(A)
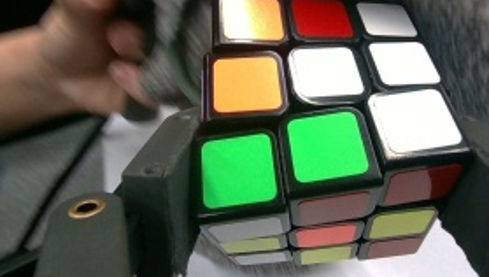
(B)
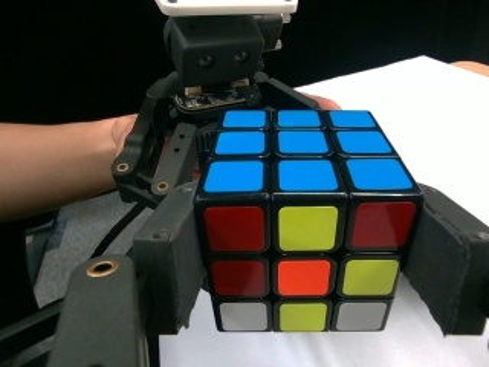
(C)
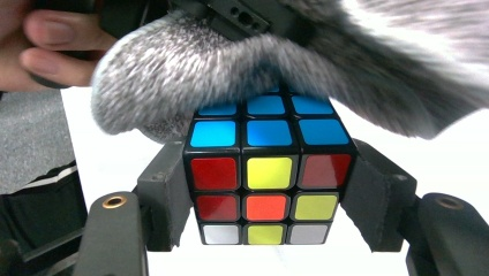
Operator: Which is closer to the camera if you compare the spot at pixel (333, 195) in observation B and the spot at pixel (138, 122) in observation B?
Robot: spot at pixel (333, 195) in observation B
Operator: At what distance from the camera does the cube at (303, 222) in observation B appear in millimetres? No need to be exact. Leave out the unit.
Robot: 72
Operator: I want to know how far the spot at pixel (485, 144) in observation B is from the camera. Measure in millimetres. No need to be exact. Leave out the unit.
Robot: 332
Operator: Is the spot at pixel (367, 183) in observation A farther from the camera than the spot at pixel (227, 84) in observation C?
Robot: No.
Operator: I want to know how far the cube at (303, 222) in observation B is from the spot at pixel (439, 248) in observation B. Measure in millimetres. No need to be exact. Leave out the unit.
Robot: 30
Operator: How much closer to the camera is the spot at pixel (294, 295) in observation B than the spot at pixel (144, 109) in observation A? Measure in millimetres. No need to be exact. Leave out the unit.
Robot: 151
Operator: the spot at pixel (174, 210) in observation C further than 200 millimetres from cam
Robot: No.
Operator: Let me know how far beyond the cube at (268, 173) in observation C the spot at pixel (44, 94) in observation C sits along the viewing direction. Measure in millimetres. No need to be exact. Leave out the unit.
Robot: 1189
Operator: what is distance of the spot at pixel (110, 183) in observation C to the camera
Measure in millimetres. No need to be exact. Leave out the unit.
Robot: 214
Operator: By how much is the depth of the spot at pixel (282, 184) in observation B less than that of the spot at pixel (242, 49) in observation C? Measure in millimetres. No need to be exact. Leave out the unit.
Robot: 34
